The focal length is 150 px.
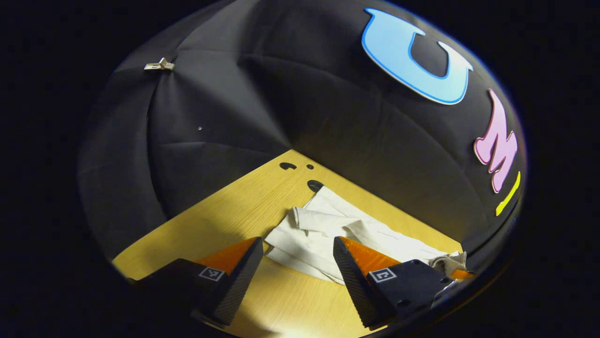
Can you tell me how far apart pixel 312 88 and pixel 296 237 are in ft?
1.170

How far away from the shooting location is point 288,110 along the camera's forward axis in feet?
1.246

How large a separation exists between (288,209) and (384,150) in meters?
0.284

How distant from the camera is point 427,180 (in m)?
0.311

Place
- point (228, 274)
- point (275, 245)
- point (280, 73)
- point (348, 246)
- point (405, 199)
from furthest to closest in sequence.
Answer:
1. point (405, 199)
2. point (280, 73)
3. point (275, 245)
4. point (348, 246)
5. point (228, 274)

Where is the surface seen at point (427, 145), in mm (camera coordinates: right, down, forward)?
(313, -75, 264)

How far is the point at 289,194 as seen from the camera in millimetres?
274

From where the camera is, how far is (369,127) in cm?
31.8

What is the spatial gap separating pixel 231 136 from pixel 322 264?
0.438m

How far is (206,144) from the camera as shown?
1.312ft

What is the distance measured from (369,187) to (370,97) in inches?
11.41

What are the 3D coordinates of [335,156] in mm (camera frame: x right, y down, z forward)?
(99, -50, 414)

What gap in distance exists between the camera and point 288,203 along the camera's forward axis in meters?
0.251

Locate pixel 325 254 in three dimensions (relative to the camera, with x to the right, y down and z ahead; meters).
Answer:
(0.035, 0.129, 0.178)

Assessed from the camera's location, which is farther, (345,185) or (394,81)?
(345,185)

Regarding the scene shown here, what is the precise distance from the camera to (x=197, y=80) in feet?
0.899

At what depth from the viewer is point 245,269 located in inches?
3.07

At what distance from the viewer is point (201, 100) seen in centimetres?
31.9

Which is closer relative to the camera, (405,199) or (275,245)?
(275,245)

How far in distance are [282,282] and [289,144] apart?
16.14 inches

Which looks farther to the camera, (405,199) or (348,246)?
(405,199)

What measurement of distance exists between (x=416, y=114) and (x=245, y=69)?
469 millimetres

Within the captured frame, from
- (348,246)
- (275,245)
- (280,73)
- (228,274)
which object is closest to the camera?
(228,274)
